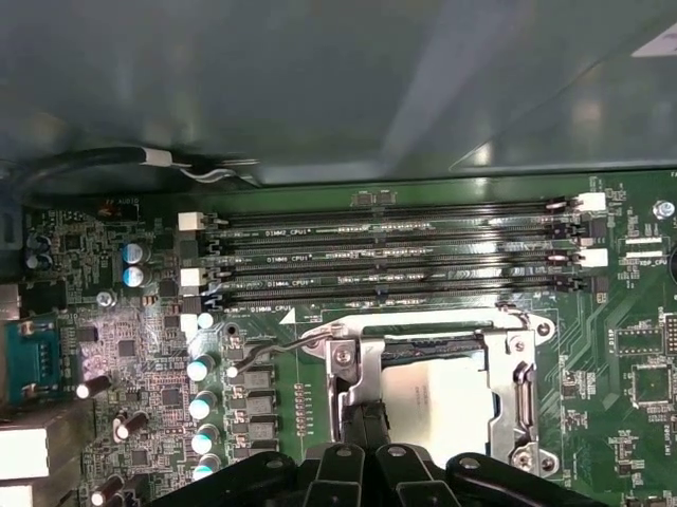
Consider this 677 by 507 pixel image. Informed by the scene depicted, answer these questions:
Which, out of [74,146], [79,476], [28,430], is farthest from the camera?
[79,476]

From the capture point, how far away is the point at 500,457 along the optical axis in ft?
0.540

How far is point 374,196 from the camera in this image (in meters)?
0.168

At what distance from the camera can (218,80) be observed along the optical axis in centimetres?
7.8

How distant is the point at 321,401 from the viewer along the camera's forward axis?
17.0 cm

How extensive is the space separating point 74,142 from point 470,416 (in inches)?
6.38

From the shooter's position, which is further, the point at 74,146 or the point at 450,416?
the point at 450,416

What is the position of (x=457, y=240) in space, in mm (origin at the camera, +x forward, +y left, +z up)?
(168, -49, 7)

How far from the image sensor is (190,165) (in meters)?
0.138

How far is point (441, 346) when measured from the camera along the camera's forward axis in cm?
16.6

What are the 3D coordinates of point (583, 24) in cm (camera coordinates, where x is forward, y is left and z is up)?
(6.0, -3.6, 3.4)

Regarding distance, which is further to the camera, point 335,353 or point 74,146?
point 335,353

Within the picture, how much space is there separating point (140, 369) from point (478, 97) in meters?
0.158

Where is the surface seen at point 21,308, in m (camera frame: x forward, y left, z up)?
(0.145, 0.110, -0.018)

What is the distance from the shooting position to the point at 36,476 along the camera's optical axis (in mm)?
144

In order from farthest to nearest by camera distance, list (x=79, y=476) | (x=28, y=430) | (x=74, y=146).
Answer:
1. (x=79, y=476)
2. (x=28, y=430)
3. (x=74, y=146)

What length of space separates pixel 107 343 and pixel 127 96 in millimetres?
121

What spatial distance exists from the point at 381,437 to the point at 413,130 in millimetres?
89

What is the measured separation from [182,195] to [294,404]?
9.5 cm

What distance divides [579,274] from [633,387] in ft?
0.190

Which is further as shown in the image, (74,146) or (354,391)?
(354,391)

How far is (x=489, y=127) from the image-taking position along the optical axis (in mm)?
109

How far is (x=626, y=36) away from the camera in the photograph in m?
0.064
